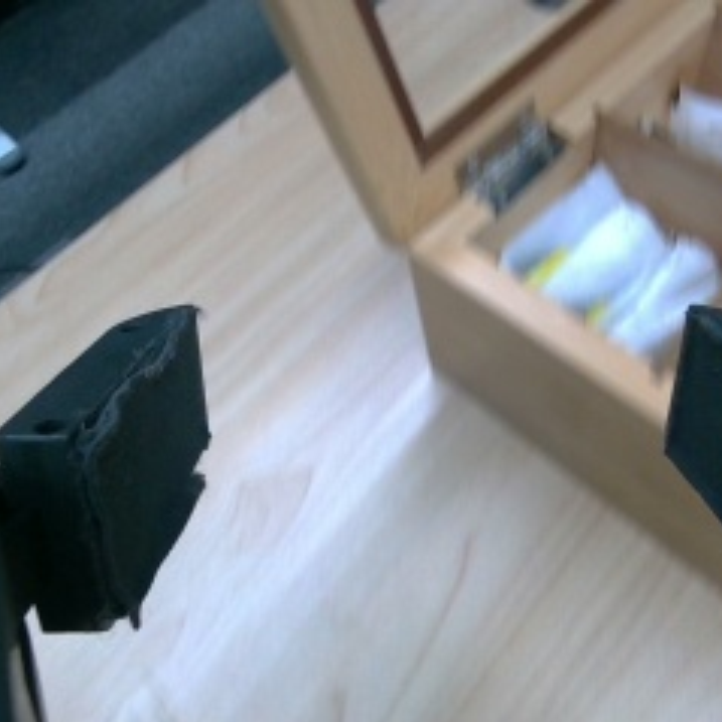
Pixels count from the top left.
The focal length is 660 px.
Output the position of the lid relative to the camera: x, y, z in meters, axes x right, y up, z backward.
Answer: (0.015, 0.158, -0.354)
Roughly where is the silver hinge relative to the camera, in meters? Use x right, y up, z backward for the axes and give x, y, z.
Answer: (0.035, 0.061, -0.208)
